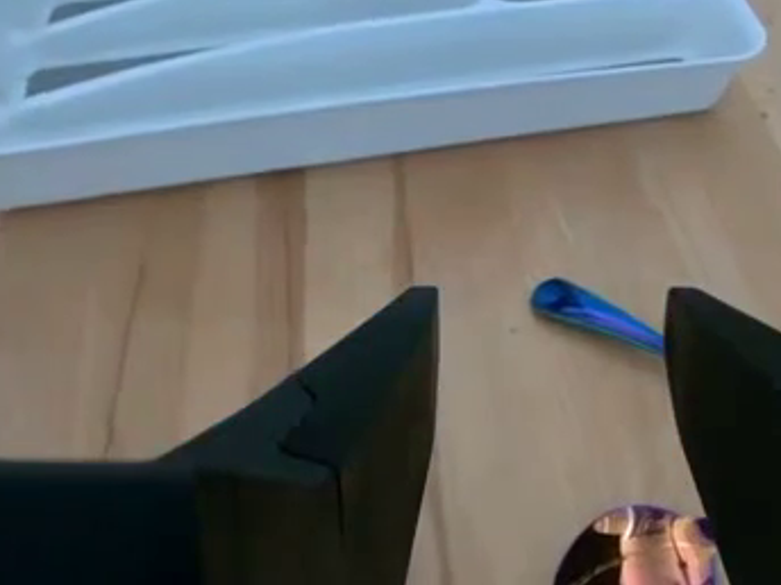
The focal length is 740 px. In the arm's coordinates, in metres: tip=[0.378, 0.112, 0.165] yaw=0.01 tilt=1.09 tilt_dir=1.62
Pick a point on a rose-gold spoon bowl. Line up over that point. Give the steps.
Rose-gold spoon bowl: at (648, 552)
Where the gripper would land: below the picture
Error right in the picture ≈ 0.030 m
Error up in the picture ≈ 0.007 m
Picture right, in the arm's axes = (cos(yaw), sin(yaw)) = (cos(0.01), sin(0.01)) = (1.000, 0.010)
Picture up, in the arm's axes = (-sin(yaw), cos(yaw)) = (-0.010, 1.000)
Move = error right × picture right + error up × picture up = 0.030 × (1.000, 0.010) + 0.007 × (-0.010, 1.000) = (0.030, 0.007) m
New position = tip + move = (0.378, 0.112) + (0.030, 0.007) = (0.408, 0.119) m
Distance to move = √(0.030² + 0.007²) = 0.031 m
Lined up to begin with (within 0.02 m)? 0.031 ≥ 0.02, so no
